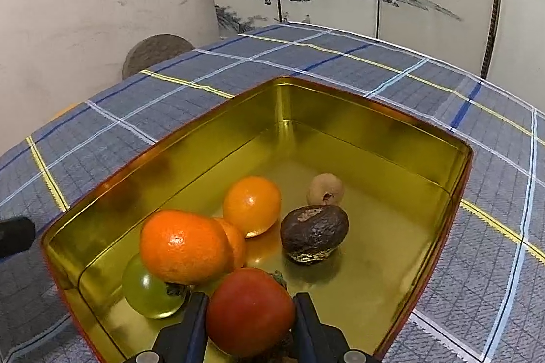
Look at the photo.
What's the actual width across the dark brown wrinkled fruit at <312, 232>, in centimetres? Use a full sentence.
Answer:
The breadth of the dark brown wrinkled fruit at <312, 232> is about 3.6 centimeters.
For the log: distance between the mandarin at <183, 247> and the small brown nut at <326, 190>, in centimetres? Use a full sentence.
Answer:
Taking depth into account, the mandarin at <183, 247> and the small brown nut at <326, 190> are 10.4 centimeters apart.
